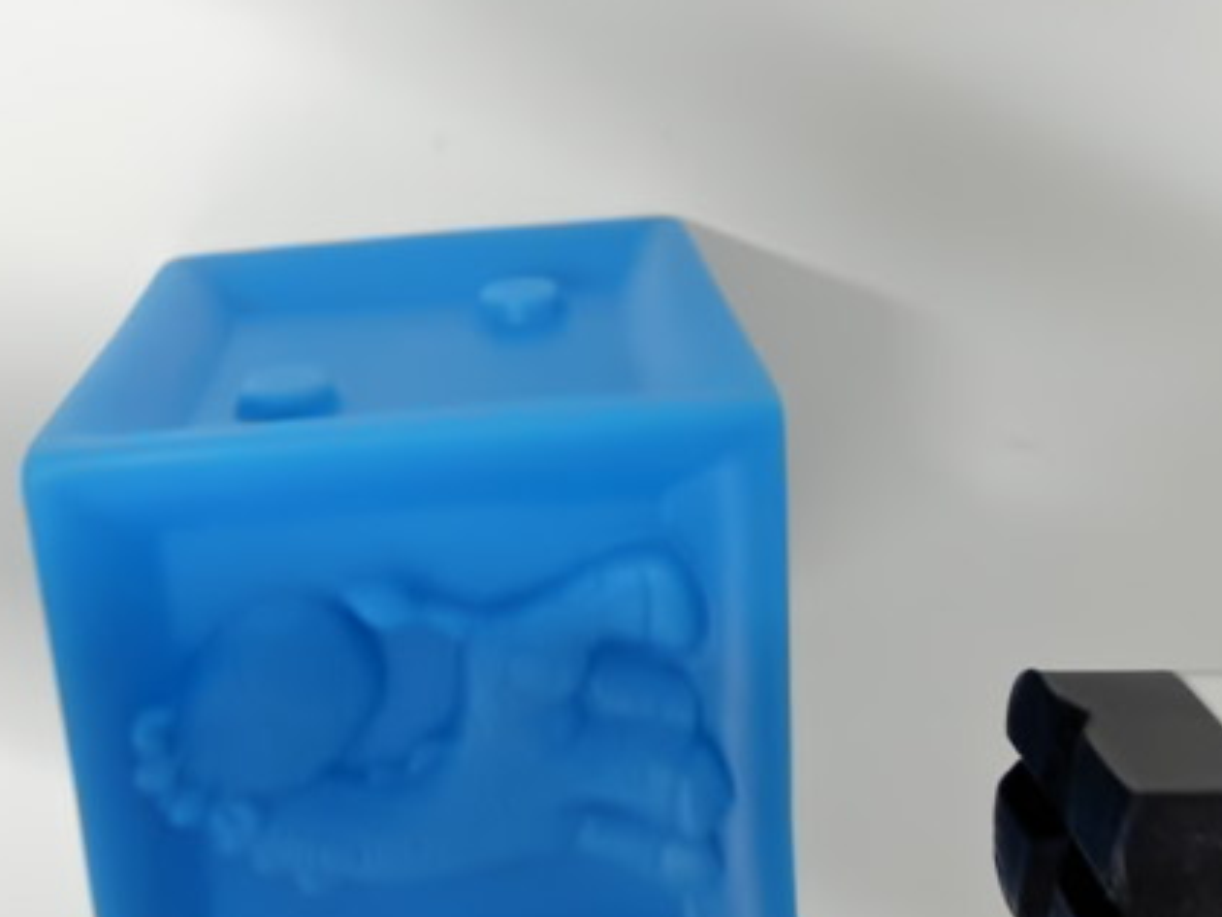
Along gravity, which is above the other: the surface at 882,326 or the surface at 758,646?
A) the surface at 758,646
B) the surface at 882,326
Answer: A)
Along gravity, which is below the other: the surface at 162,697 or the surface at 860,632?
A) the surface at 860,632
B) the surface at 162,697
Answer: A)
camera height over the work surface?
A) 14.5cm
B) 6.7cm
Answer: A)
